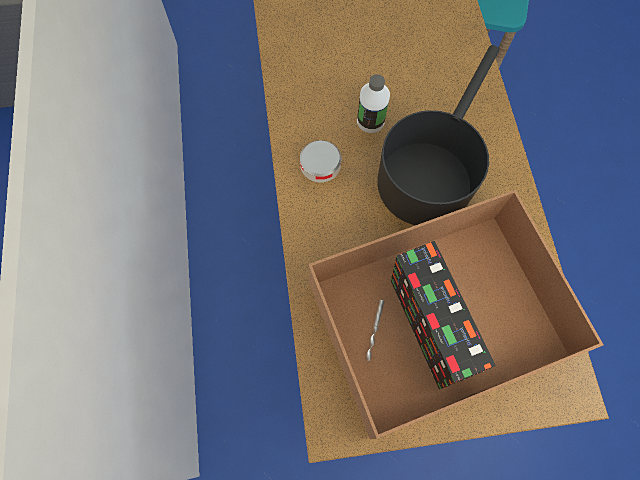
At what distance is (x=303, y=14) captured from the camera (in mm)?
1262

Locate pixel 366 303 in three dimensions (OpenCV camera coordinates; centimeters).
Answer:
(8.8, 12.0, 100.8)

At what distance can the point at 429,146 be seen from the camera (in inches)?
44.44

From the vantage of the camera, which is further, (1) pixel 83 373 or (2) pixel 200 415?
(2) pixel 200 415

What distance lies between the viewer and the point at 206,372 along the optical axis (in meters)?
1.58

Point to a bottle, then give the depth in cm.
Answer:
[373, 105], 105.5 cm

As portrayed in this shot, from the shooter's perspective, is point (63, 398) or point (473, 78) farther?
point (473, 78)

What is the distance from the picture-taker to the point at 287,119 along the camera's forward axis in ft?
3.80

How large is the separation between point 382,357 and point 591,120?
1413mm

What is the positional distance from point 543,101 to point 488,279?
46.26 inches

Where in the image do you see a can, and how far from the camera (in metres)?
(320, 161), 1.080 metres

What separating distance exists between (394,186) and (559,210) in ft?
3.38

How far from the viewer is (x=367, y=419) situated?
848mm

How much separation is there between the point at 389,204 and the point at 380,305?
0.671ft

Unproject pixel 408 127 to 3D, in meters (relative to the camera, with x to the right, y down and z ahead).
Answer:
(0.177, -0.225, 1.063)

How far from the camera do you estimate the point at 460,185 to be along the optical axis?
1096 millimetres

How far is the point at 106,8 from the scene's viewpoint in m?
1.17

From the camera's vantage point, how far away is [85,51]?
99.9 centimetres

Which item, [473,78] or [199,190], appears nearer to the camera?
[473,78]
